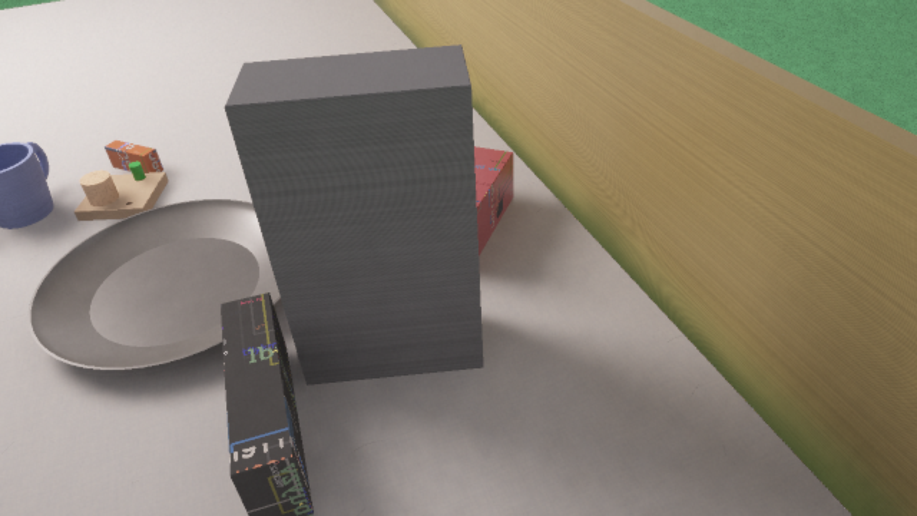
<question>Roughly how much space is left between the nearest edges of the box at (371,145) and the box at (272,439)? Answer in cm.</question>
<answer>1.1</answer>
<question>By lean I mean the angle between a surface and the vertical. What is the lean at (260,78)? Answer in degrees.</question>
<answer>90</answer>
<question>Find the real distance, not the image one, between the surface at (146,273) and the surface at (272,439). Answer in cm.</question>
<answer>34.4</answer>
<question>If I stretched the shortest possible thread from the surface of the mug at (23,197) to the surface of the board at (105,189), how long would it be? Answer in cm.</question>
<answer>4.1</answer>
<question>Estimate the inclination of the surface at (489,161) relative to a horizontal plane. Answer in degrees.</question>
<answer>0</answer>
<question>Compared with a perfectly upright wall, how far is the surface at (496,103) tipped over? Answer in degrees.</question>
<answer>0</answer>
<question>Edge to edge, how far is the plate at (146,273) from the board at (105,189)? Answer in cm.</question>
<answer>2.7</answer>
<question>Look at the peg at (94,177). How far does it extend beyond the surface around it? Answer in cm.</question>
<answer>3.0</answer>
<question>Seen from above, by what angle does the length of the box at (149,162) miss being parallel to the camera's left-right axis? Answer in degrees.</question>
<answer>25</answer>
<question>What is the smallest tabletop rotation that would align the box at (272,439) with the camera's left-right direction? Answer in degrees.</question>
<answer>72</answer>
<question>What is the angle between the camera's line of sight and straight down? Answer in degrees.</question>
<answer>51</answer>
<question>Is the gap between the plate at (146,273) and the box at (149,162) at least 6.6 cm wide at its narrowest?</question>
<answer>yep</answer>
